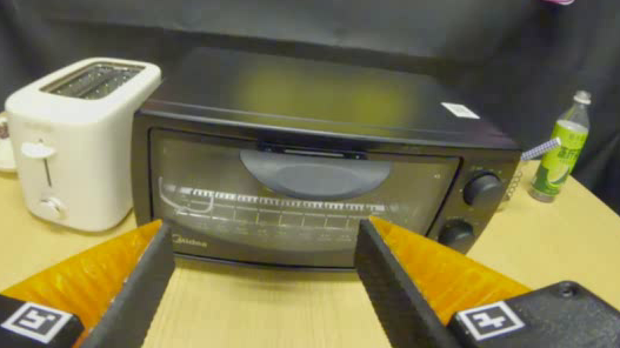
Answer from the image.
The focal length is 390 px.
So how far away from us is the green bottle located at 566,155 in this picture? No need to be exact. 0.50 m
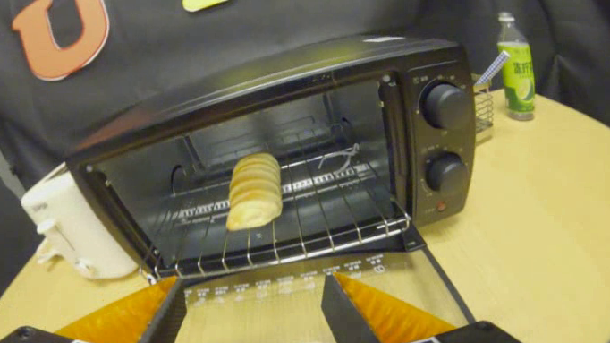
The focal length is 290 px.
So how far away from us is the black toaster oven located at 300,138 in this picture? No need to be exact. 0.40 m
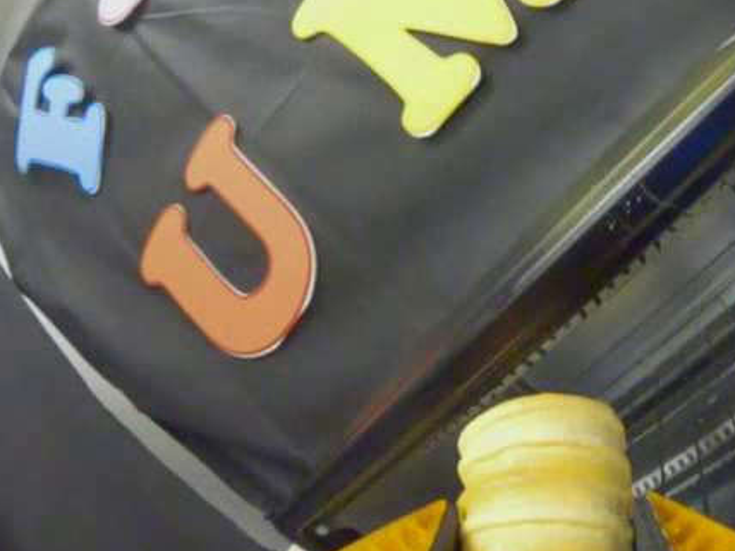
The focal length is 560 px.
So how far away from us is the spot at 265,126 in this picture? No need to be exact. 0.73 m
